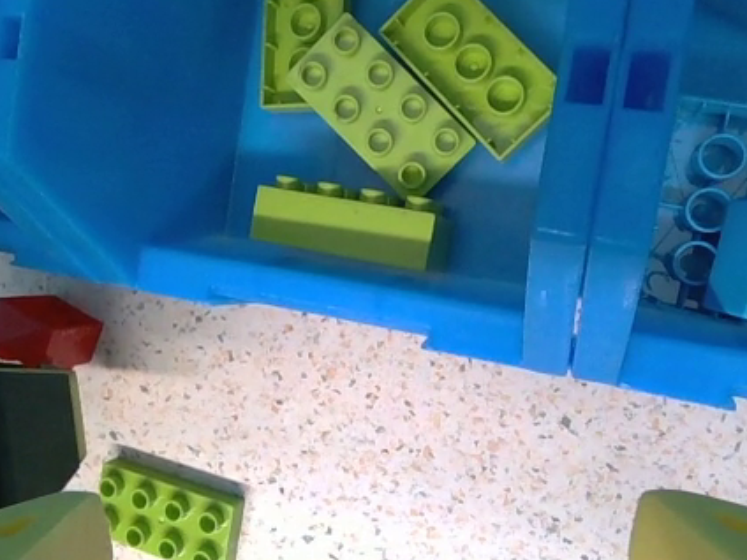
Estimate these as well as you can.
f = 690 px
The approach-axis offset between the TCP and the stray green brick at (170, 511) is 0.137 m.
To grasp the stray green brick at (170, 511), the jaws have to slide left.
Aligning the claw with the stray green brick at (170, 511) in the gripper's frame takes 0.078 m left and 0.138 m down.
